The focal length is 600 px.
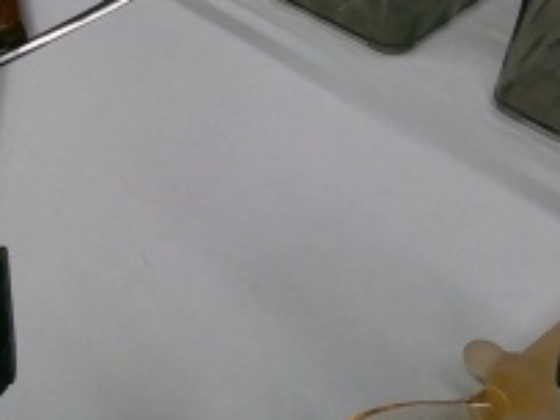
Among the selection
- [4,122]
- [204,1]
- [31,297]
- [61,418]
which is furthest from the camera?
[204,1]

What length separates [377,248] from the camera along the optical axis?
17.7cm

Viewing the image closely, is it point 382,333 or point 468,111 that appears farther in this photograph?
point 468,111

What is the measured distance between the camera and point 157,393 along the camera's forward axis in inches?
5.76

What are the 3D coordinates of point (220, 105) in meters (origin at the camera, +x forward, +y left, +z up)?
(0.220, 0.022, 0.038)

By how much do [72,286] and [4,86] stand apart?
4.21 inches

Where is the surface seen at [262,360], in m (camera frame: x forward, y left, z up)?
(0.152, 0.005, -0.039)

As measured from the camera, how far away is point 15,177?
0.196 metres

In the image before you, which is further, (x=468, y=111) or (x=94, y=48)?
(x=94, y=48)

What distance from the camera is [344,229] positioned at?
0.181 metres

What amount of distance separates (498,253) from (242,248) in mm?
73

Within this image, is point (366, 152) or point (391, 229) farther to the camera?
point (366, 152)

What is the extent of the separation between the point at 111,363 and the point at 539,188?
13.8cm

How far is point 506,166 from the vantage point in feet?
0.652

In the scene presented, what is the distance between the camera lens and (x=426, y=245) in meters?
0.178

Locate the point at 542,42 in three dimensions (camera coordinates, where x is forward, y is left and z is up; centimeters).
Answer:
(19.4, -8.0, 5.2)

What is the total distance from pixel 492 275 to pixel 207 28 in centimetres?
15.4

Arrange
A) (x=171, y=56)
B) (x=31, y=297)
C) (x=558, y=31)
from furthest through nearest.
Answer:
(x=171, y=56) > (x=558, y=31) > (x=31, y=297)

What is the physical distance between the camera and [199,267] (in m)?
0.172

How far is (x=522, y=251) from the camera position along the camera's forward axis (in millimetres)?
177

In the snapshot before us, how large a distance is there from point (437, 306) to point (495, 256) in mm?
25

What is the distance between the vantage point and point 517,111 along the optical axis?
213 millimetres

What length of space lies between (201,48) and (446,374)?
159mm
